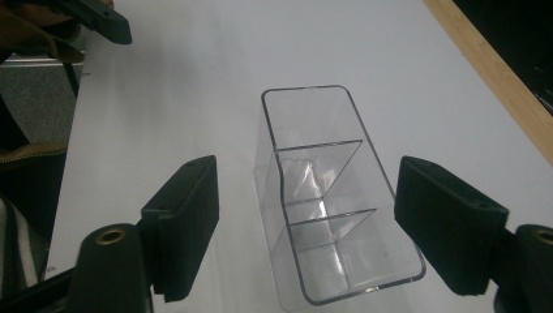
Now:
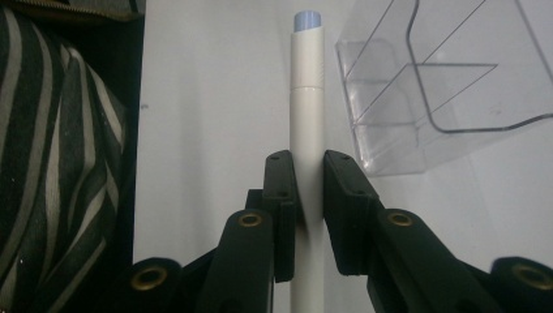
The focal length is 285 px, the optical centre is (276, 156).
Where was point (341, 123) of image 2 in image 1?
[259, 253]
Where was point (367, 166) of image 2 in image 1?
[287, 298]
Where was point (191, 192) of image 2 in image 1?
out of view
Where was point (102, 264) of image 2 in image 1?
out of view
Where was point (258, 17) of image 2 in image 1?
[178, 151]
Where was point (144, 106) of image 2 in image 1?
[52, 265]
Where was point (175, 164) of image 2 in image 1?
out of view
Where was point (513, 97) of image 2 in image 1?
[390, 243]
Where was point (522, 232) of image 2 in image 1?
out of view
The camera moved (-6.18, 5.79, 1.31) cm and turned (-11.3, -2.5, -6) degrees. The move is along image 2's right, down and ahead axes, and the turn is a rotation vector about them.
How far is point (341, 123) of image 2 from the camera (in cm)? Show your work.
In image 1: (259, 253)
Lens distortion: small
Without the rotation = (259, 253) rotated by (11.3, 2.5, 6) degrees = (265, 192)
Shift in x = 265 - 341 = -76 px
Pixels from centre = 265 - 276 = -11 px
Depth = (focal length * move right - pixels from centre * move ahead) / shift = (285 * (-6.18) - (-11) * 1.31) / (-76) = (-1761.3 - (-14.41)) / (-76) = -1746.89 / (-76) = 23.0 cm
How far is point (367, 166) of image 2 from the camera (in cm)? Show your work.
In image 1: (287, 298)
Lens distortion: small
Without the rotation = (287, 298) rotated by (11.3, 2.5, 6) degrees = (287, 235)
Shift in x = 287 - 367 = -80 px
Pixels from centre = 287 - 276 = 11 px
Depth = (focal length * move right - pixels from centre * move ahead) / shift = (285 * (-6.18) - 11 * 1.31) / (-80) = (-1761.3 - 14.41) / (-80) = -1775.71 / (-80) = 22.2 cm
